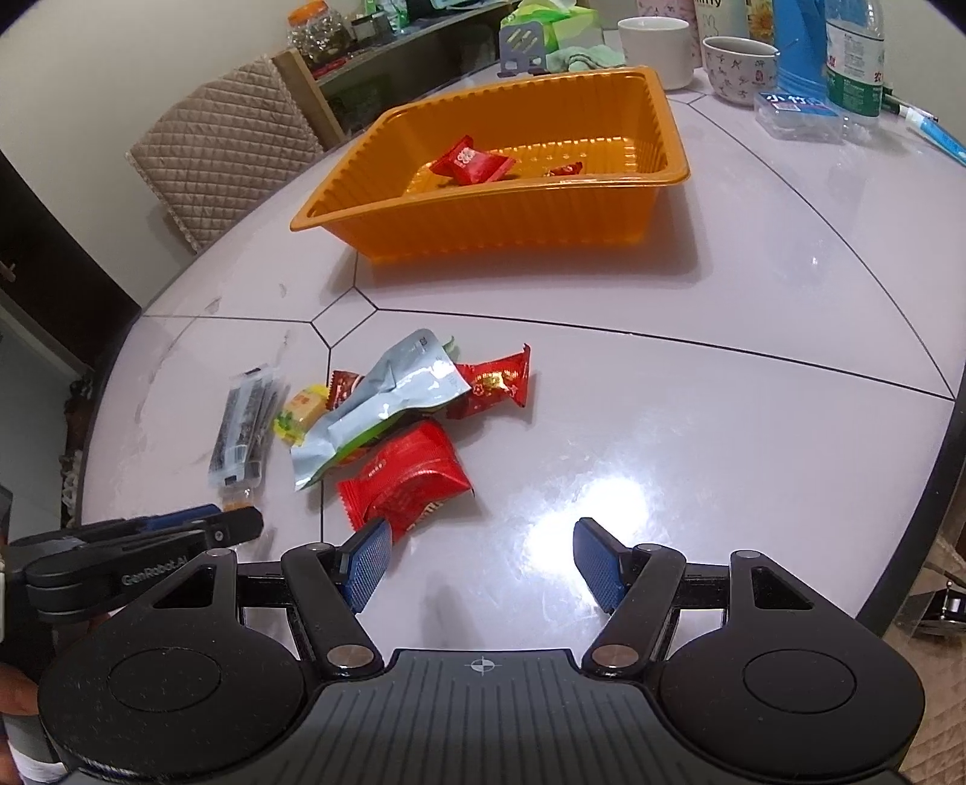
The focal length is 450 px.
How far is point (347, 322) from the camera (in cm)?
31.9
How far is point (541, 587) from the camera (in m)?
0.190
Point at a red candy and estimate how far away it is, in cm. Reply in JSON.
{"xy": [468, 165], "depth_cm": 33.9}
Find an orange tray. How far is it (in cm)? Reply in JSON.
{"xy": [384, 203], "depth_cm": 26.3}
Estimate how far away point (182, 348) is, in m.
0.395
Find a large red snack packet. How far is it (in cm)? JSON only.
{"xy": [414, 473], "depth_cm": 19.9}
